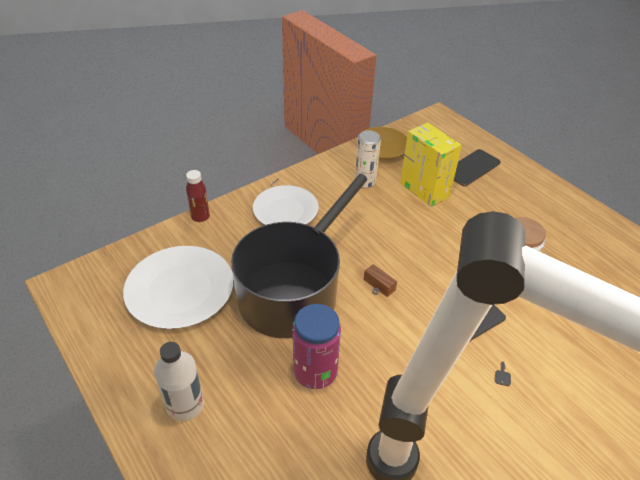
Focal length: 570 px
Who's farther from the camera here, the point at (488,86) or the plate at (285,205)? I think the point at (488,86).
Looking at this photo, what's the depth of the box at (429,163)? 1.28 metres, roughly.
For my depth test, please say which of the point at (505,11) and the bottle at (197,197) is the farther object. Looks like the point at (505,11).
